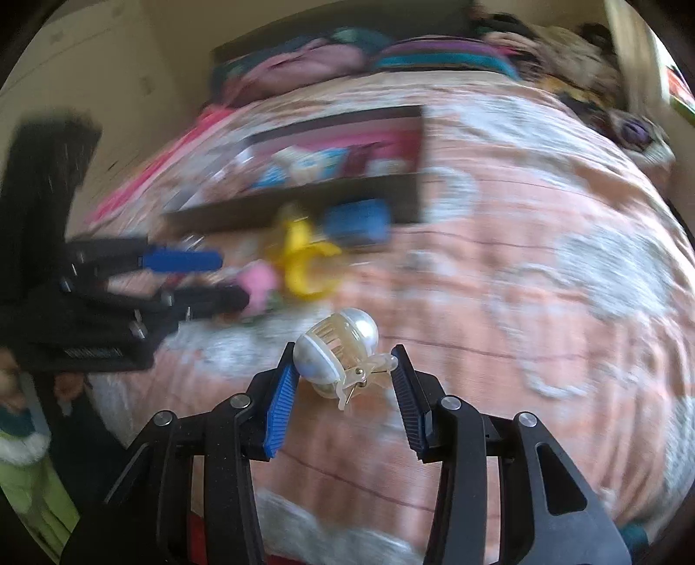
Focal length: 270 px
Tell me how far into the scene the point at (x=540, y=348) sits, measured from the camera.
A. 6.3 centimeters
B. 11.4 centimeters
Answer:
B.
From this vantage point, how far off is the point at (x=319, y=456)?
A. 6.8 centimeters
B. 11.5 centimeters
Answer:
B.
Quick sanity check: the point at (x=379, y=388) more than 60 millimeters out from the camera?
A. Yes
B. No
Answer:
A.
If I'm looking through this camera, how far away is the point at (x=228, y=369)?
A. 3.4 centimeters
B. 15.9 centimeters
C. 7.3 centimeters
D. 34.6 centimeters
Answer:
B.
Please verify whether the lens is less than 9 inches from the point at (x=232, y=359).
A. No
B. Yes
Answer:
B.
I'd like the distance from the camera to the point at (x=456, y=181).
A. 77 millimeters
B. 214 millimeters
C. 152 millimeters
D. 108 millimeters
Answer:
B.
